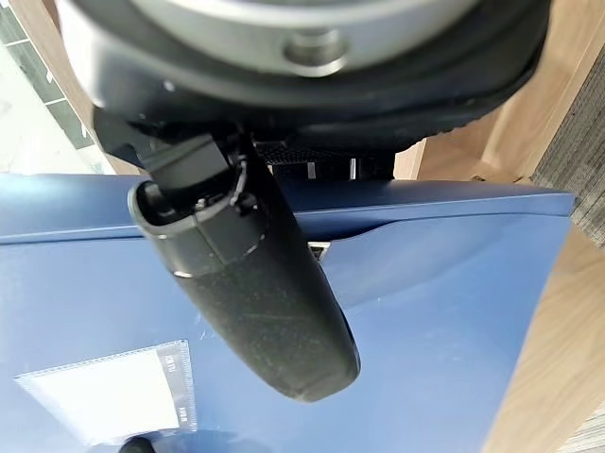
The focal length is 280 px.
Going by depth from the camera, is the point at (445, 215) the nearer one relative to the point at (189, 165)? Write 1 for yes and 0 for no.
0
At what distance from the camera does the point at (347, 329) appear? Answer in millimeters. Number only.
84
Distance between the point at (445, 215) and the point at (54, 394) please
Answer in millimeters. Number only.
197
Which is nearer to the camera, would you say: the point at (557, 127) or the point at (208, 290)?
point at (208, 290)
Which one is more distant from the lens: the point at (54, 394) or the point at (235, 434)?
point at (235, 434)
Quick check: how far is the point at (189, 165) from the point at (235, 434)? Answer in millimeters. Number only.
182
